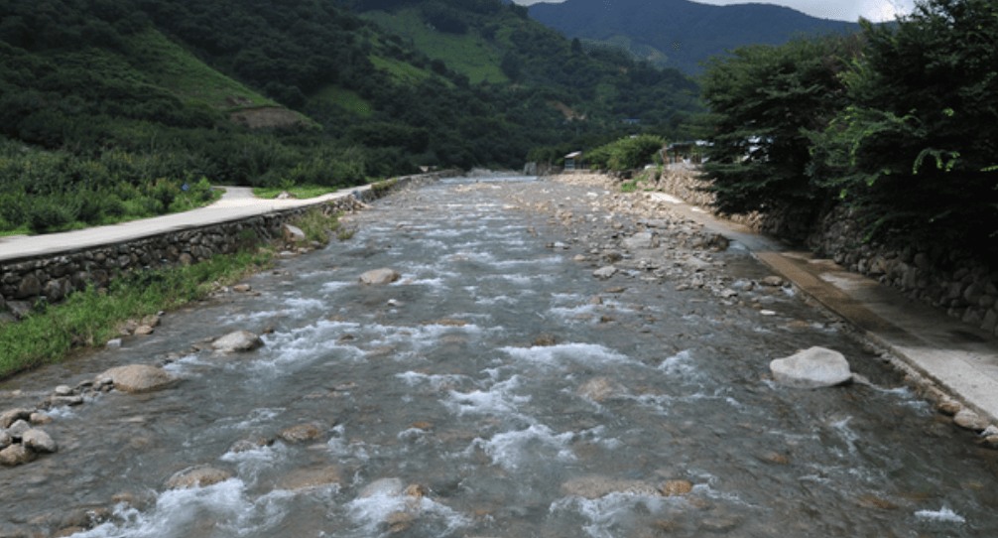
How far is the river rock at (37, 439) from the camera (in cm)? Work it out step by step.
Edge pixels: (23, 432), (56, 450)
Physical size: about 29.9 cm
Size in pixels = sqrt((56 - 23)^2 + (450 - 432)^2) = 38 px
Focal length: about 590 px
Depth = focal length * physical size / size in pixels = 590 * 29.9 / 38 = 464.2 cm
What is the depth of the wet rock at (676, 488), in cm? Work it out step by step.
Edge pixels: (660, 488), (693, 486)
Physical size: about 23.6 cm
Size in pixels = sqrt((693 - 660)^2 + (488 - 486)^2) = 33 px
Depth = focal length * physical size / size in pixels = 590 * 23.6 / 33 = 421.9 cm
